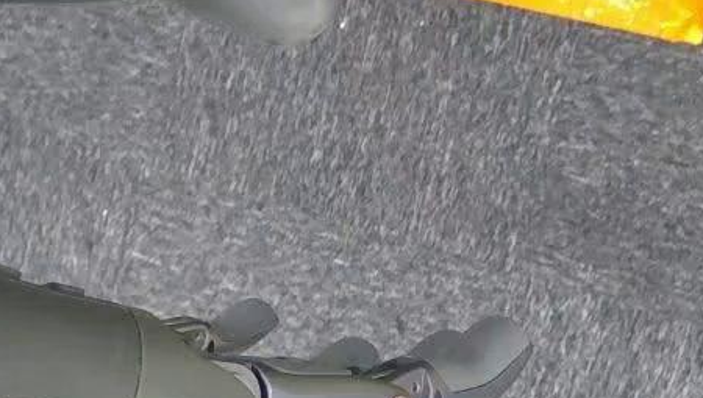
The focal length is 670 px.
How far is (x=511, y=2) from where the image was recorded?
0.812 m

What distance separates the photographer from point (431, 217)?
33.62 inches

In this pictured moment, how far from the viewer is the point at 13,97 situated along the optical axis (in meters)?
0.969

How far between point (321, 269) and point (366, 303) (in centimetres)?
7.4

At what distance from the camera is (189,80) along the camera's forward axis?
0.910 m

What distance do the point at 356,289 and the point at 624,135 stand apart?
1.247ft

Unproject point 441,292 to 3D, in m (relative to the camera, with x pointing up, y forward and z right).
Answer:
(-0.118, 0.858, 0.114)

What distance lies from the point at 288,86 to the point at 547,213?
0.366m

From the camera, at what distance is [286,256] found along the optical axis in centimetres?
90.0

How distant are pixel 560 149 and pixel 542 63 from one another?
0.348ft

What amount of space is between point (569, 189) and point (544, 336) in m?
0.183

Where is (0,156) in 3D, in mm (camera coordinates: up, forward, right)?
(63, 980, -517)

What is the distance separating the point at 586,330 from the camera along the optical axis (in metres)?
0.822

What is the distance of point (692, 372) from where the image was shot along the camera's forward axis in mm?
799

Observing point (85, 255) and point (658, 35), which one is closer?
point (658, 35)

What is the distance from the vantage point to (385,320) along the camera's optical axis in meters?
0.878

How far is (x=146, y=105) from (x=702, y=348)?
77.2 centimetres

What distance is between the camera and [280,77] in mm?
883

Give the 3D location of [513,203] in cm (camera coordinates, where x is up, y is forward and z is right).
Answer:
(-0.5, 83.0, 19.9)
